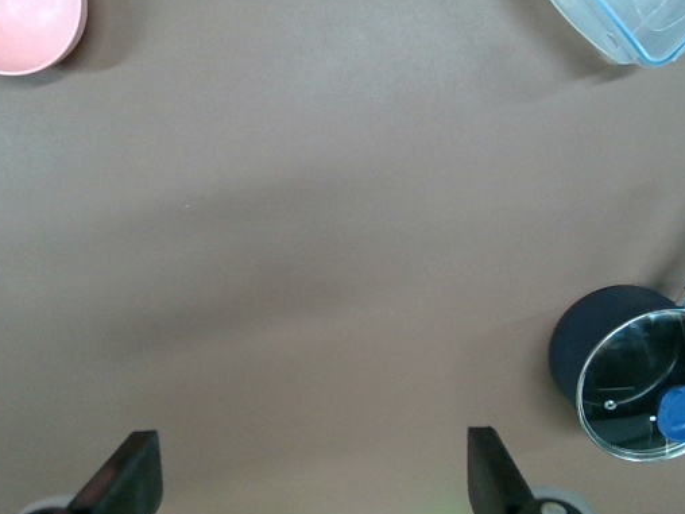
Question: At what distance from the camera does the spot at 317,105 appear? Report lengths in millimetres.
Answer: 517

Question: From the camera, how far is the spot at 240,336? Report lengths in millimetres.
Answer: 583

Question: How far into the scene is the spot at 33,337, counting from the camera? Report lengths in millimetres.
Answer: 579

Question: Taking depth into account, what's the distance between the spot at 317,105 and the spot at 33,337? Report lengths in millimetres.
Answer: 401

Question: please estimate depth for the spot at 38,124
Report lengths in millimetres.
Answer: 517

